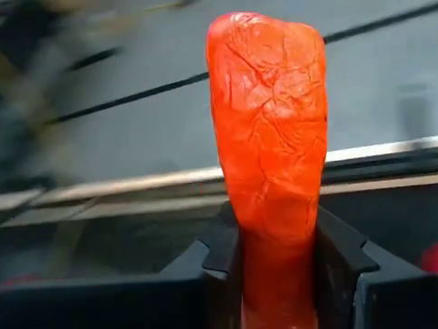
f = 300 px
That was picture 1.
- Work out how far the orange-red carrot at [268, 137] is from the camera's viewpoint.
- 7.3 cm
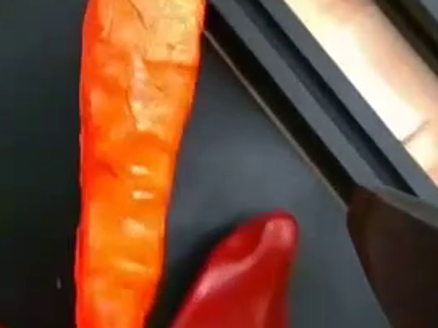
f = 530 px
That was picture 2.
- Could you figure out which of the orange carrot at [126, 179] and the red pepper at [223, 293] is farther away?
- the red pepper
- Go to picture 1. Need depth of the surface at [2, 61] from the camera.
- 290.9 cm
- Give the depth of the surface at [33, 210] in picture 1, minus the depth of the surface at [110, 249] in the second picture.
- 46.1 cm
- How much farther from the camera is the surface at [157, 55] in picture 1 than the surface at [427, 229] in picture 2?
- 247.4 cm
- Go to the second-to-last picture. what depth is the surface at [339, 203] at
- 30.1 cm
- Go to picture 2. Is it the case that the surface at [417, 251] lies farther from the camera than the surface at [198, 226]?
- no
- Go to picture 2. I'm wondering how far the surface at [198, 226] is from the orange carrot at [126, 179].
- 5.6 cm
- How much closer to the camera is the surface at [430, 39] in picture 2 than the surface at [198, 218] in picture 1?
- 19.6 cm
